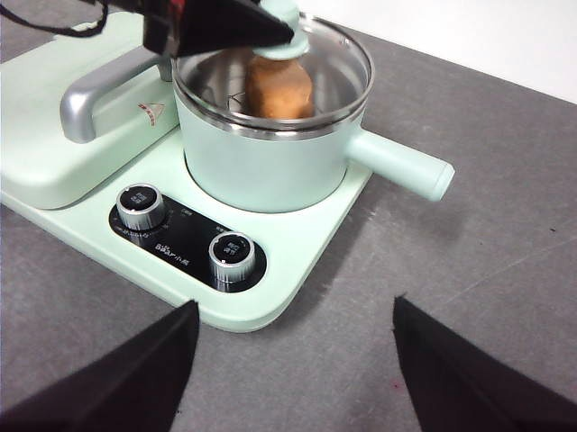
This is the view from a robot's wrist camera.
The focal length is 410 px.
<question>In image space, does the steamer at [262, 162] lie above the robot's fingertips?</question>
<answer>Yep.</answer>
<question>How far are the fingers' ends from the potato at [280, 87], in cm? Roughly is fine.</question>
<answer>23 cm.</answer>
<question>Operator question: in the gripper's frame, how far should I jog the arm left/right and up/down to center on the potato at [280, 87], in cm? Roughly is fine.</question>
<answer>The gripper should go 1 cm to the left and 5 cm up.</answer>
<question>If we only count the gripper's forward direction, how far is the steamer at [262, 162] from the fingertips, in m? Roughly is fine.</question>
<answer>About 0.19 m, forward only.</answer>
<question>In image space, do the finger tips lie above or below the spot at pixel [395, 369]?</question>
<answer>The finger tips appear above the spot at pixel [395, 369] in the picture.</answer>
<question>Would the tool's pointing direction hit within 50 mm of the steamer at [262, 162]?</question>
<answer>Yep.</answer>
